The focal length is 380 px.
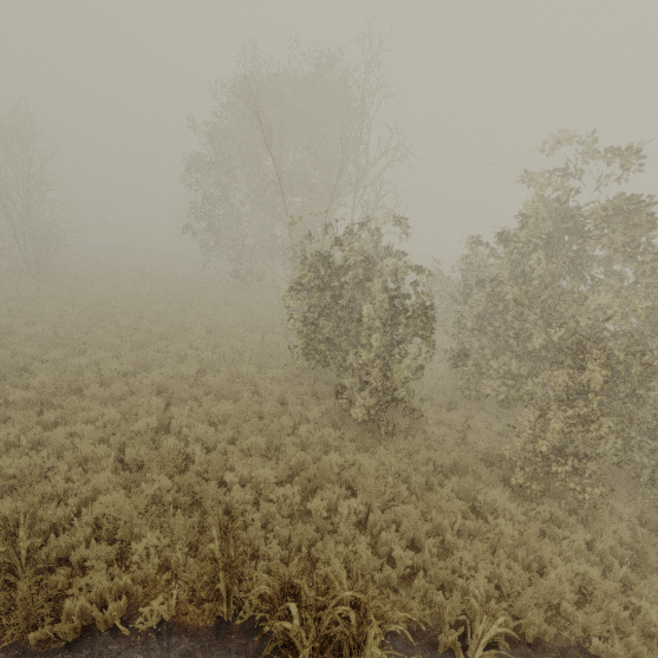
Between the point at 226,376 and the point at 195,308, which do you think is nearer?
the point at 226,376

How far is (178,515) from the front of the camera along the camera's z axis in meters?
6.26

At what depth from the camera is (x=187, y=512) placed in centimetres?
666

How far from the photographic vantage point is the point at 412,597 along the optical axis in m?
5.63

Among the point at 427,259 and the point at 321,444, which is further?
the point at 427,259

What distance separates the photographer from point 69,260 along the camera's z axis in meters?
28.9

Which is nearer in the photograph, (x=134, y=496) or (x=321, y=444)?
(x=134, y=496)

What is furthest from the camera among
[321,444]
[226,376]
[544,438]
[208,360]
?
[208,360]

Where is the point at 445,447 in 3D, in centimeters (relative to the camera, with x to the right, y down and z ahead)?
(277, 284, 908)

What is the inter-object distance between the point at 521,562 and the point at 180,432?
24.1ft

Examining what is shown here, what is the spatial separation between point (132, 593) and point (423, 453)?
594cm

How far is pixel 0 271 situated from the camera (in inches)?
917

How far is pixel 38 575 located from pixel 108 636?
1276mm

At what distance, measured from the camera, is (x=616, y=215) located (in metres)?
8.42

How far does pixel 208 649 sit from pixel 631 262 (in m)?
10.3

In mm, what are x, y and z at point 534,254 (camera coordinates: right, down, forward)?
(4631, -1667, 8859)

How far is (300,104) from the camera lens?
69.0 feet

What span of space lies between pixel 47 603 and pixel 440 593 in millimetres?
5297

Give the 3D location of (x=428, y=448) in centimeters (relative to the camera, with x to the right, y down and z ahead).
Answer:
(239, 291, 922)

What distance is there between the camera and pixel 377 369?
8654 mm

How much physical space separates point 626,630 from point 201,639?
596 centimetres

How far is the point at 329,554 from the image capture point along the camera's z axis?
582 cm

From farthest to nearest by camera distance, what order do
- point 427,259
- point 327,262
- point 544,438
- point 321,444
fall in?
1. point 427,259
2. point 327,262
3. point 321,444
4. point 544,438
